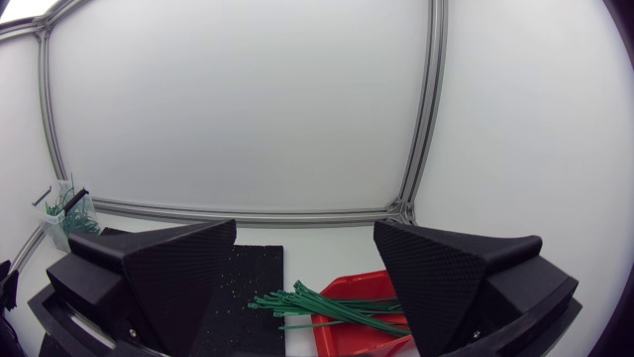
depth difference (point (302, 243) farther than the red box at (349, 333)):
239 mm
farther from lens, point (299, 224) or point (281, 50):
Point (299, 224)
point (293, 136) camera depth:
568 mm
